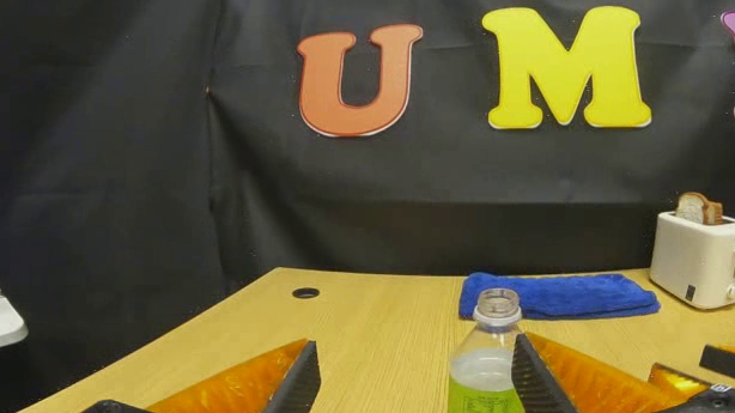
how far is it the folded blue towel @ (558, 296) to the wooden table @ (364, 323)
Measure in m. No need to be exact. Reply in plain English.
Going straight from the folded blue towel @ (558, 296) to the wooden table @ (364, 323) covers 0.29 metres.
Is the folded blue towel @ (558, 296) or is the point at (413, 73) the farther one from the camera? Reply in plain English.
Ranking the folded blue towel @ (558, 296) and the point at (413, 73) by depth, the farther comes out as the point at (413, 73).
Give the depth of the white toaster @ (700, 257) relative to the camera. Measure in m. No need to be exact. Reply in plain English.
Along the camera's viewing axis, the white toaster @ (700, 257) is 0.40 metres out.
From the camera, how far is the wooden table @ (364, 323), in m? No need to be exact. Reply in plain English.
Looking through the camera, the wooden table @ (364, 323) is about 0.52 metres away.
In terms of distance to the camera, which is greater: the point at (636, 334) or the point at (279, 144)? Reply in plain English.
From the camera's viewpoint, the farther of the point at (636, 334) and the point at (279, 144) is the point at (279, 144).
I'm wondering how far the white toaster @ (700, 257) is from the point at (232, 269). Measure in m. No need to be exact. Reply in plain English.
In the real scene, the point at (232, 269) and the white toaster @ (700, 257) are separated by 0.95 metres, point to point.
